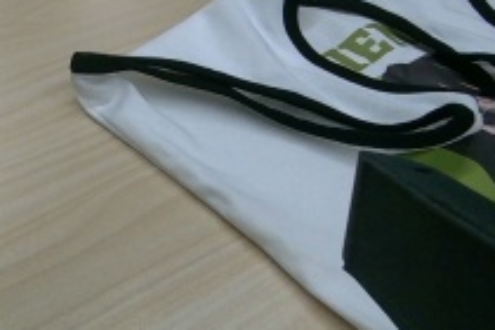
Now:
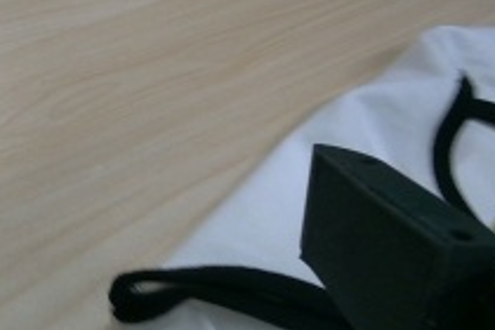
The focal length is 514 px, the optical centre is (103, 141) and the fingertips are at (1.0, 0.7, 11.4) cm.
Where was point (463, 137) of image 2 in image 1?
[311, 13]
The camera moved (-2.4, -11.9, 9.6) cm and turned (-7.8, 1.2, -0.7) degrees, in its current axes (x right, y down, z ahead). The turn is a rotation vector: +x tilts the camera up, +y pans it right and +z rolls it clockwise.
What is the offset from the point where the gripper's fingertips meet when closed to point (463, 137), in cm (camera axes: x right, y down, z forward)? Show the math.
Same point in image 1: (311, 13)
Lens distortion: small
Corrected for the turn = (311, 13) rotated by (7.8, -1.2, 0.7) degrees = (309, -60)
Disparity in y = -60 − 137 = -197 px
Pixels from centre = -60 − 141 = -201 px
Depth = (focal length × move down − pixels from centre × move ahead) ÷ disparity = (514 × (-11.9) − (-201) × 9.6) ÷ (-197) = (-6116.6 − (-1929.6)) ÷ (-197) = -4187 ÷ (-197) = 21.3 cm
Right of the camera ≈ 15.1 cm
Down from the camera ≈ -0.2 cm
Offset = (right, down, depth) − fingertips = (15.1, -0.2, 21.3) − (1.0, 0.7, 11.4) = (14.1, -0.9, 9.9) cm
Between the fingers? no
